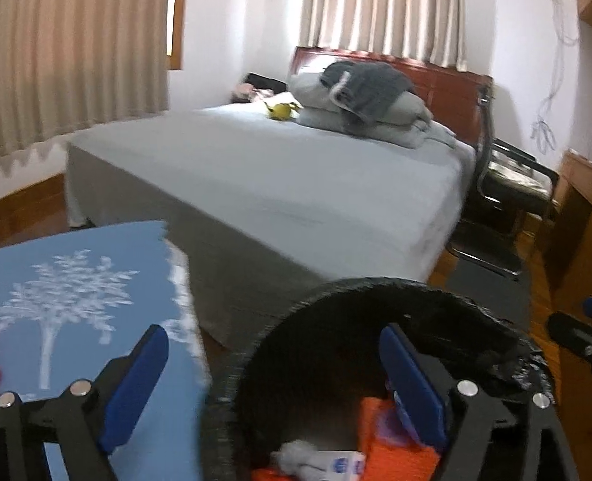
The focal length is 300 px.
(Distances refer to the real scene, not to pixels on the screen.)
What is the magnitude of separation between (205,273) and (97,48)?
1905 millimetres

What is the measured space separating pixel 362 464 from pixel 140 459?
0.698 feet

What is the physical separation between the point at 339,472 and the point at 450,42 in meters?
2.501

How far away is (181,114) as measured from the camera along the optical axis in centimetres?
161.5

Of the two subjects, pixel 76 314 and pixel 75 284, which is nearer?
pixel 76 314

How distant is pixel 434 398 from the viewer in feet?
0.225

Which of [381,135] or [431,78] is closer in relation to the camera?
[381,135]

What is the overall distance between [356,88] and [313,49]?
153.7 centimetres

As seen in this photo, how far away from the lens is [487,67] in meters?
1.600

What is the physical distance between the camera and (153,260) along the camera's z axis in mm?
344

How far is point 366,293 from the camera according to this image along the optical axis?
1.023ft

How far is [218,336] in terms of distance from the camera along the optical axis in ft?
2.600

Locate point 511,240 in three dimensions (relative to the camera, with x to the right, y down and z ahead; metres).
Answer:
(1.469, -0.018, 1.622)

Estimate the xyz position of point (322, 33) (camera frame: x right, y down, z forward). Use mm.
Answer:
(269, -1855, 2176)

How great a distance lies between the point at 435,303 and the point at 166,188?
26.53 inches

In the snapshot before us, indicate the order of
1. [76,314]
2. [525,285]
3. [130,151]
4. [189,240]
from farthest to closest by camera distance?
[525,285], [130,151], [189,240], [76,314]

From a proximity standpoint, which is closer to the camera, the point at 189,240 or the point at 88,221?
the point at 189,240

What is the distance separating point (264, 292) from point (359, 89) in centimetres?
107.2

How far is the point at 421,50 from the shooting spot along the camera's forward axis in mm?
1775

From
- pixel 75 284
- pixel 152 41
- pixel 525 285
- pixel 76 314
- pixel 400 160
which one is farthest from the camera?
pixel 152 41

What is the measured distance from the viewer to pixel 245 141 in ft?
3.529

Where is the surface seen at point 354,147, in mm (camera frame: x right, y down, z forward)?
(245, -384, 1167)

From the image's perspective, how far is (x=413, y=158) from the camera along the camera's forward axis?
3.753ft
